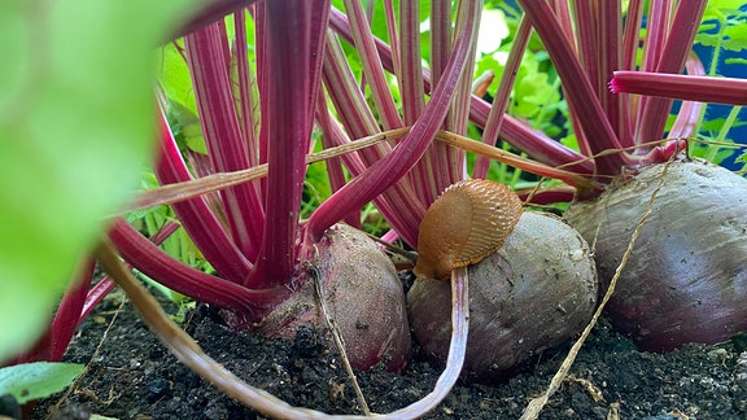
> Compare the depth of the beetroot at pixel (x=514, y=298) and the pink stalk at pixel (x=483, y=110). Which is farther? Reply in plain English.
Of the beetroot at pixel (x=514, y=298) and the pink stalk at pixel (x=483, y=110), the camera is farther from the pink stalk.
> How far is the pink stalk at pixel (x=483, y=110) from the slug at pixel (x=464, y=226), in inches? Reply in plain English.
The distance separating the pink stalk at pixel (x=483, y=110) and the slug at pixel (x=464, y=226) is roughly 3.1 inches.
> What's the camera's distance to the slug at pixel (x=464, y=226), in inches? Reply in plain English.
In camera coordinates, the slug at pixel (x=464, y=226) has a depth of 12.9 inches.
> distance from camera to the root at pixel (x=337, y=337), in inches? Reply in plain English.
The distance from the camera to the root at pixel (x=337, y=337) comes out to 11.7 inches.
